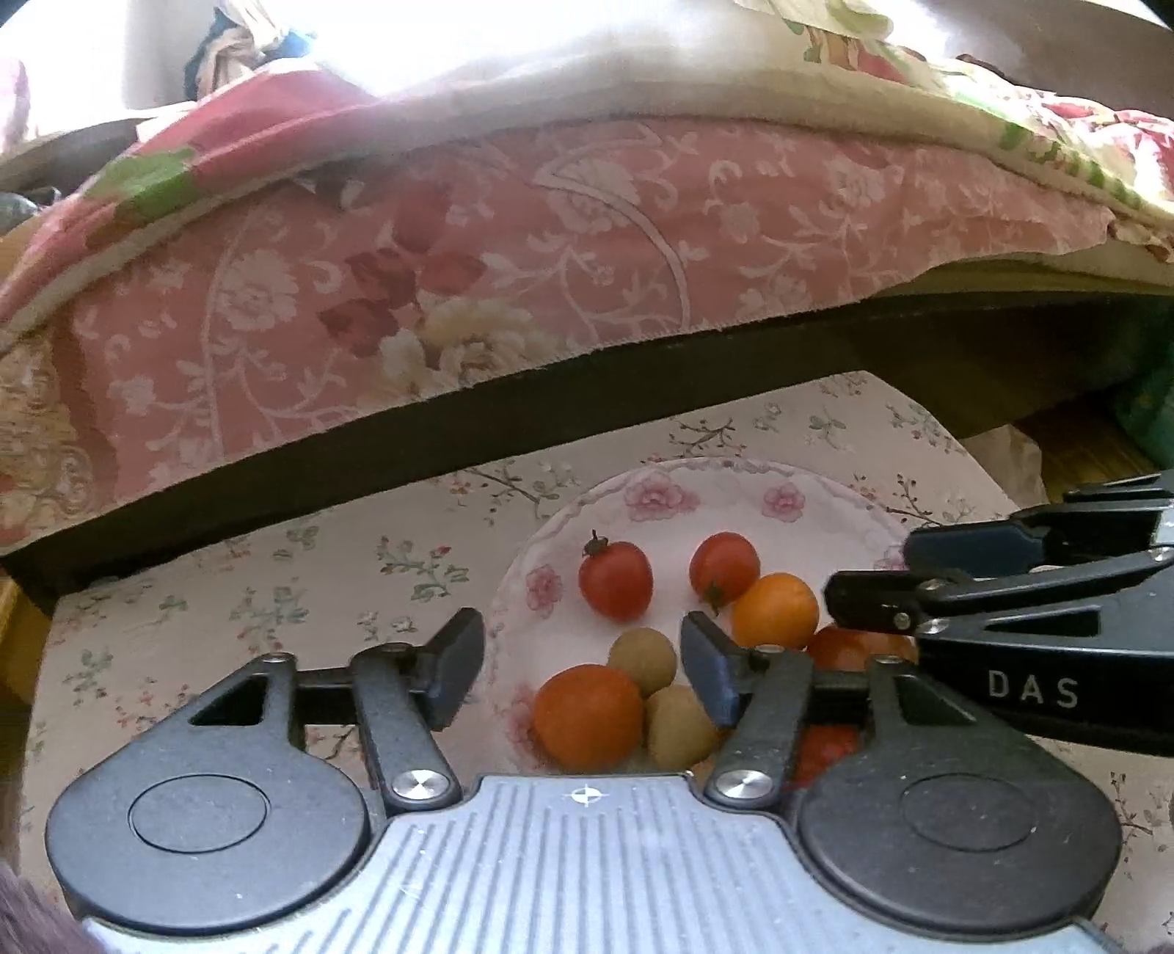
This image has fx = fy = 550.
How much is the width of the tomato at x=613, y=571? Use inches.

My estimate is 1.2 in.

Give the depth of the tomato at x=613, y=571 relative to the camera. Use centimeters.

20.9 cm.

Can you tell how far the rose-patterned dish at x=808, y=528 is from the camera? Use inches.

I'd estimate 9.0 in.

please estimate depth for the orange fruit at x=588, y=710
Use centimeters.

Roughly 16.0 cm.

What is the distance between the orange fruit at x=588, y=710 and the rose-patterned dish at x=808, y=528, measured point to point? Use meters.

It's about 0.131 m.

